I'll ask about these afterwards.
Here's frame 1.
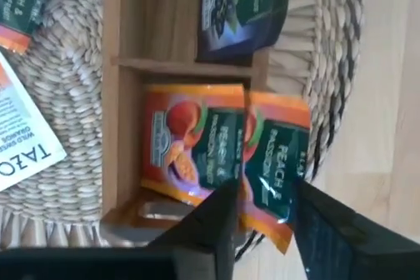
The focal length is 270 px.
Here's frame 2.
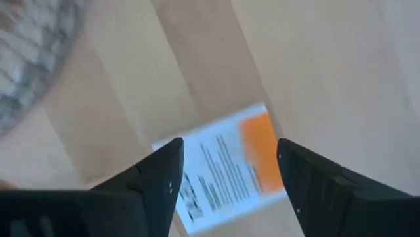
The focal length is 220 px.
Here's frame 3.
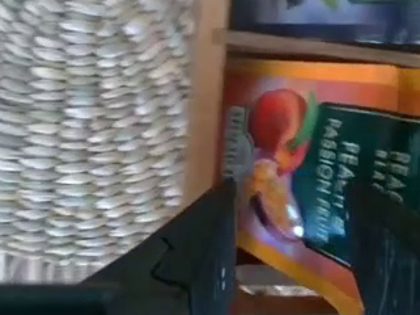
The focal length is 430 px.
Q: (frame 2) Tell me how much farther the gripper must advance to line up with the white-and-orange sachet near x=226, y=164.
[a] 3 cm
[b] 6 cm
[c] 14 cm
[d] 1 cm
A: a
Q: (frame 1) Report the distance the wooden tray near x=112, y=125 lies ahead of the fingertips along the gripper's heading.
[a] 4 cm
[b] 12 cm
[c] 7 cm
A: a
